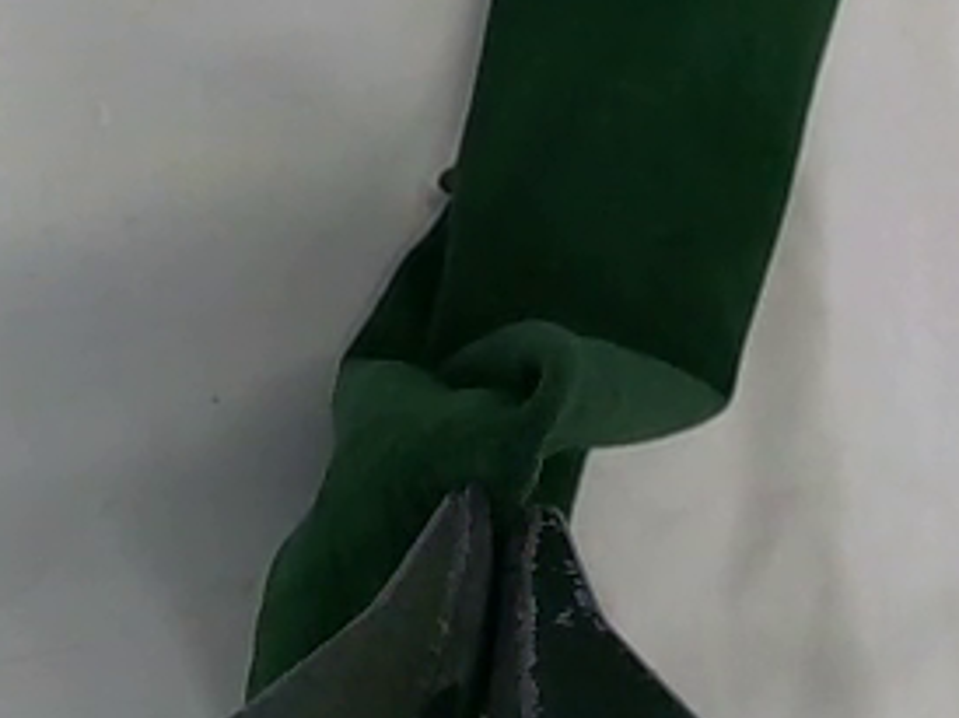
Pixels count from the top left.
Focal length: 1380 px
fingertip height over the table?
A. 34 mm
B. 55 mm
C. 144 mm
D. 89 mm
C. 144 mm
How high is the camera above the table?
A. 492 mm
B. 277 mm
B. 277 mm
